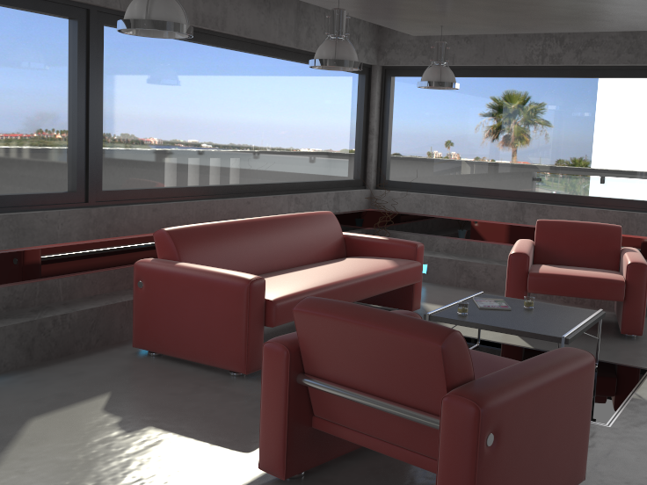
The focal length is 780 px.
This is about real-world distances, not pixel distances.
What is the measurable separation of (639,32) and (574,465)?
5612mm

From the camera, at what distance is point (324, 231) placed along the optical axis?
280 inches

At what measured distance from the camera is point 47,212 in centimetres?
559

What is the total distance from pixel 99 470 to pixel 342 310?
55.9 inches

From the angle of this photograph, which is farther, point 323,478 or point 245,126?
point 245,126

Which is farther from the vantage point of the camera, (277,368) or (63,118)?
(63,118)

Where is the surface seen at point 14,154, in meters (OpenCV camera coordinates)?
(-2.13, -0.61, 5.49)

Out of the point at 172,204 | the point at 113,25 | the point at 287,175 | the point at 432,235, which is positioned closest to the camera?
the point at 113,25

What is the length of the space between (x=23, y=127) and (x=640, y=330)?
5103 mm

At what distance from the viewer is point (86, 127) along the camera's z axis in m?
5.91

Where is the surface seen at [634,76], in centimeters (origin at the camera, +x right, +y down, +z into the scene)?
(320, -172, 785)

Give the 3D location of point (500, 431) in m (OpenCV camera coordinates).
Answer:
(0.67, 0.71, 2.91)

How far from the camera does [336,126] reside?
8.95 meters

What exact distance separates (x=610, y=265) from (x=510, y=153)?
6.68 feet

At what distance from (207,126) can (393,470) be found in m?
4.21

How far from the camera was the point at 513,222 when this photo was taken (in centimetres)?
856

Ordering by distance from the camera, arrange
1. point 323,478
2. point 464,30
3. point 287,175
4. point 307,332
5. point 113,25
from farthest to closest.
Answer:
1. point 287,175
2. point 464,30
3. point 113,25
4. point 323,478
5. point 307,332

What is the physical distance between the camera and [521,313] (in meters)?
5.42

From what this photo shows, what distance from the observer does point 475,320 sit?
16.9 ft

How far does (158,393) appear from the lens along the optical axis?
478 centimetres

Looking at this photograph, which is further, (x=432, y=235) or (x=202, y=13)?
(x=432, y=235)

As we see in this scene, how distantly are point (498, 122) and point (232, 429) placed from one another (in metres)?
5.65

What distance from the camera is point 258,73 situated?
25.1ft
